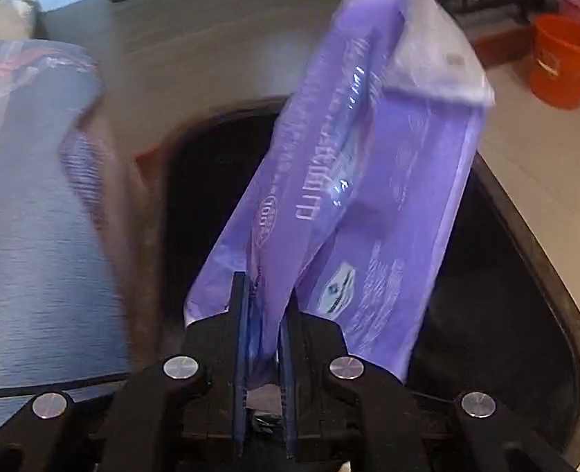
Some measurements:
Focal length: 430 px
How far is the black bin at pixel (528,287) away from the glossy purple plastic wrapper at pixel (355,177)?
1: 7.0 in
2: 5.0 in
2
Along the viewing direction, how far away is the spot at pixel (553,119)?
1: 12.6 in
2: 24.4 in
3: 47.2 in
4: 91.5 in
3
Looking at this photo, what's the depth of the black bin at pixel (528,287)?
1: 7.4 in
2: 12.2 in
1
